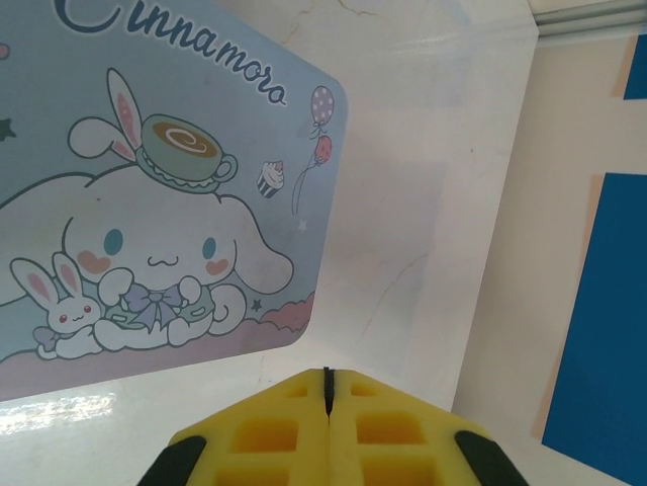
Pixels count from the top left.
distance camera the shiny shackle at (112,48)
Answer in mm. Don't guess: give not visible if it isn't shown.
not visible
Estimate the real-world distance between the white table at (425,203) and point (124,99). Answer in mm. Don't guess: give not visible if it isn't shown.
They're about 363 mm apart.
